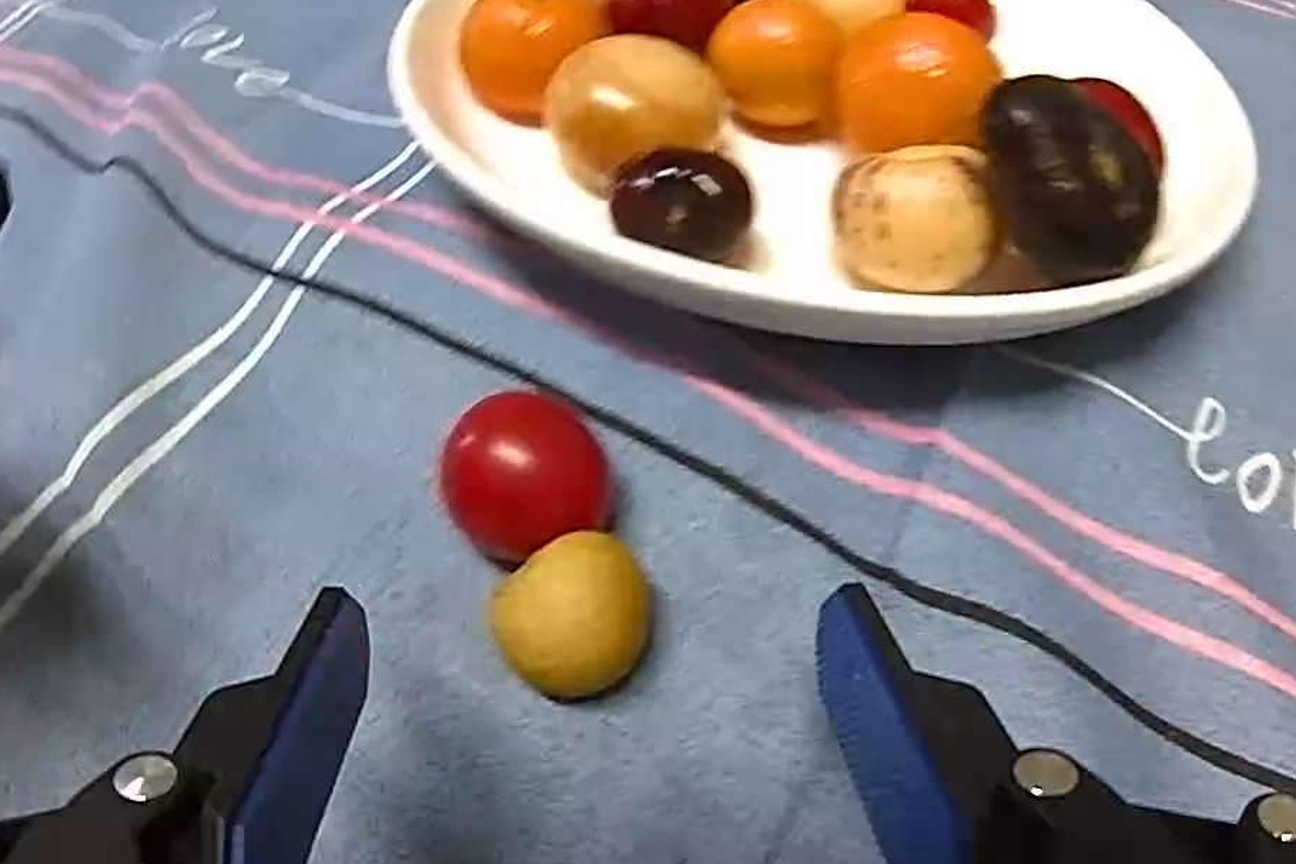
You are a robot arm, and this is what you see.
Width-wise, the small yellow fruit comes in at 26 millimetres.
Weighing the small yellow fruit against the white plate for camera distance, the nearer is the small yellow fruit.
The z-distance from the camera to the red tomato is 148 millimetres.
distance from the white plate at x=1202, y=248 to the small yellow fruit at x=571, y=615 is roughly 152 millimetres
